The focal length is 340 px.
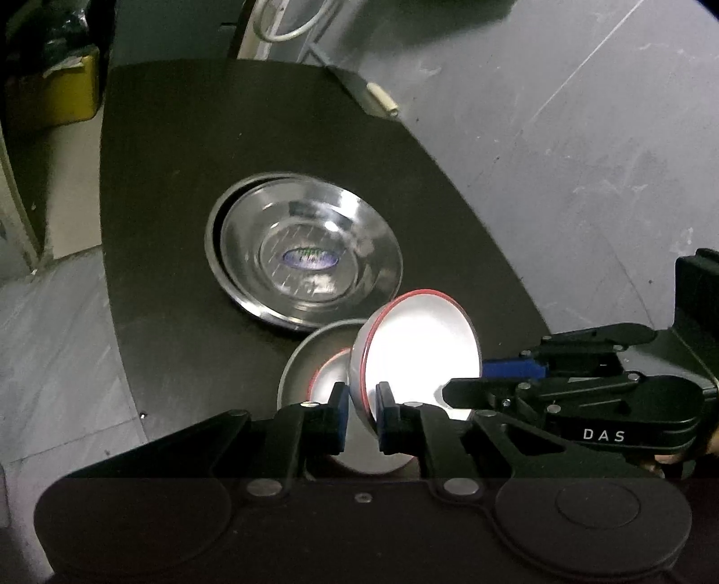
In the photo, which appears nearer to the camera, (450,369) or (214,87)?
(450,369)

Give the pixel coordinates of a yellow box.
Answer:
(68, 95)

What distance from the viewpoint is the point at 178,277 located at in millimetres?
243

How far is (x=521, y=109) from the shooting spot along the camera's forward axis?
1.243 feet

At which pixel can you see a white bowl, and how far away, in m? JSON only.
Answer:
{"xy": [418, 355], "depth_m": 0.199}

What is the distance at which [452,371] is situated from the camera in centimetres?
20.3

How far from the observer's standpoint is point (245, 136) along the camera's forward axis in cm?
35.4

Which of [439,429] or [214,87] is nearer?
[439,429]

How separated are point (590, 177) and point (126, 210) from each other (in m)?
0.528

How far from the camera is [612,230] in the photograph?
33.8 centimetres

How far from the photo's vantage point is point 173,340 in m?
0.220

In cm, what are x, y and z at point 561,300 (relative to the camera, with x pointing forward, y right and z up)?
(42.7, 28.3, 1.3)

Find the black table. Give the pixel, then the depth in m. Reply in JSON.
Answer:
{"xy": [180, 180], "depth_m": 0.284}

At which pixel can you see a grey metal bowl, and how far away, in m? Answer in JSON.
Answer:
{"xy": [306, 355], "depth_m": 0.209}

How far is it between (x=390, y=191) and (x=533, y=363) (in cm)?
30.4

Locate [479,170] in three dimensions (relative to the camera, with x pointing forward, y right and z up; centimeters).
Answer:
(46.9, 17.8, 21.7)

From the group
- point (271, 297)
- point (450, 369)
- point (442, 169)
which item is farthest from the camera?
point (442, 169)

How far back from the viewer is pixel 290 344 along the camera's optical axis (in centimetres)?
26.3

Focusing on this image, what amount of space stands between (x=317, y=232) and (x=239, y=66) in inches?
15.58

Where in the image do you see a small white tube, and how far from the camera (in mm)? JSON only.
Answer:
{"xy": [382, 99], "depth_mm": 536}

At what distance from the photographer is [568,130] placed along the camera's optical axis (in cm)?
33.9

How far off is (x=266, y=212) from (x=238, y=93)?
26.6 cm
